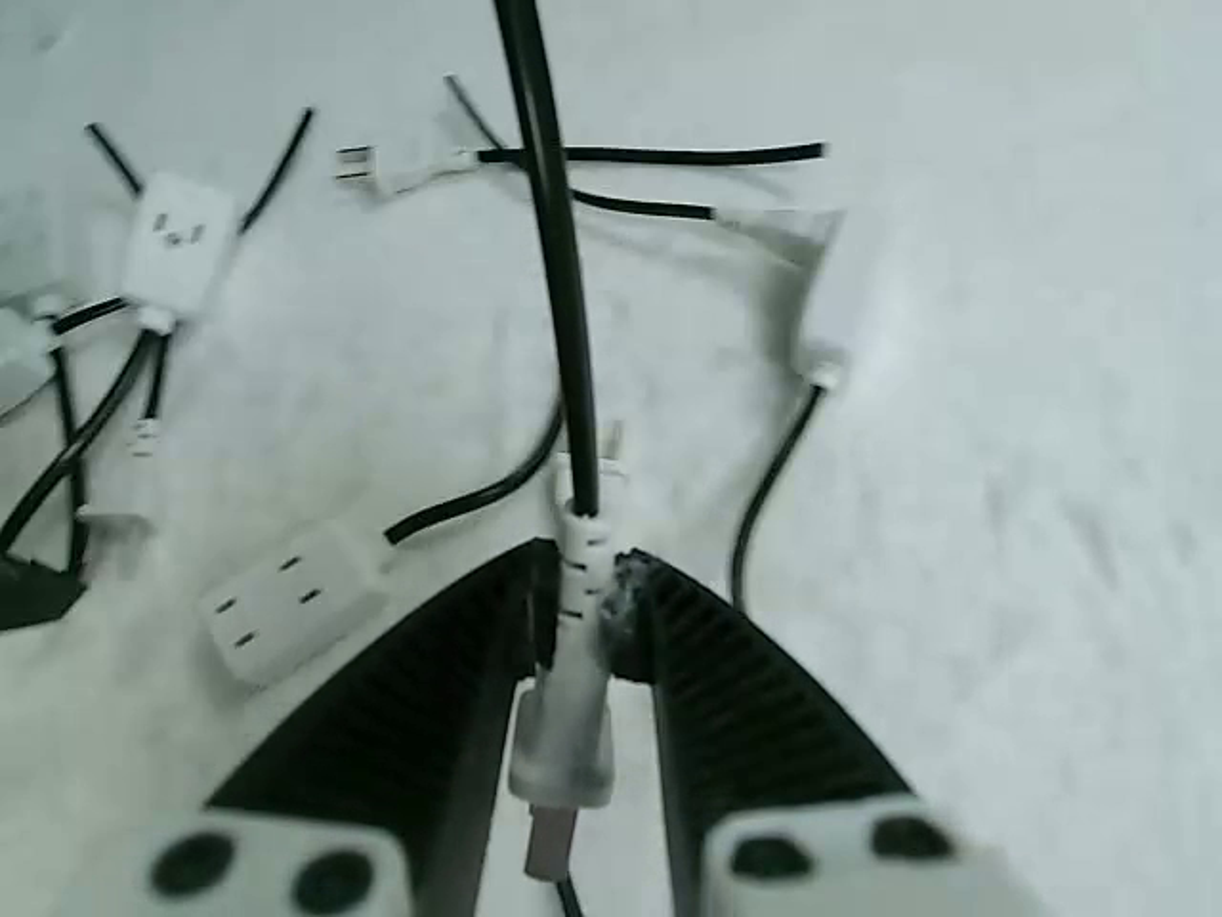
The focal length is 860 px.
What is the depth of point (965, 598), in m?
0.244
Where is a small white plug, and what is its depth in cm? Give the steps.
Location: (388, 170)
Endpoints: (335, 171), (459, 171)
Apparent size = 459 − 335 = 124 px
Real size ≈ 5.0 cm
Depth = focal length × real size ÷ apparent size = 860 × 5.0 ÷ 124 = 34.7 cm
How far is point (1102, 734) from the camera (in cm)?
22.6
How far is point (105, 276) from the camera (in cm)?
33.2
